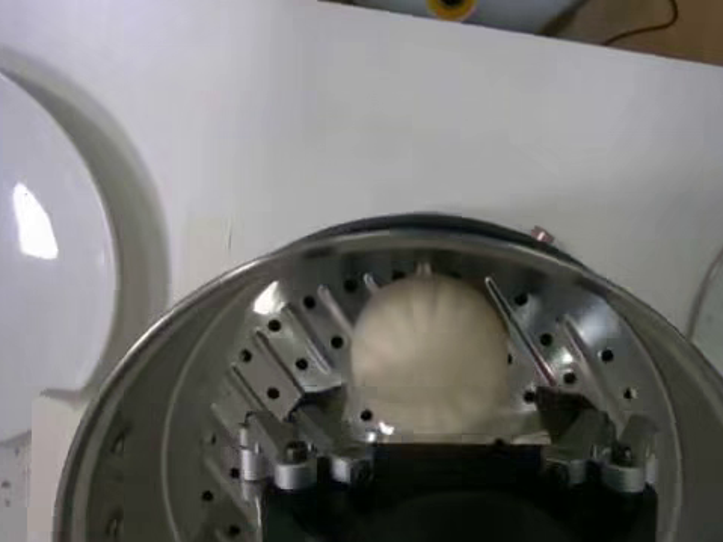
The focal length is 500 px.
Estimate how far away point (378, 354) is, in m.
0.215
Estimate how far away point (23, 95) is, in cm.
35.9
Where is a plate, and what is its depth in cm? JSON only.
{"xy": [23, 245], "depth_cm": 40.0}
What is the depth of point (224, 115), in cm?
37.9
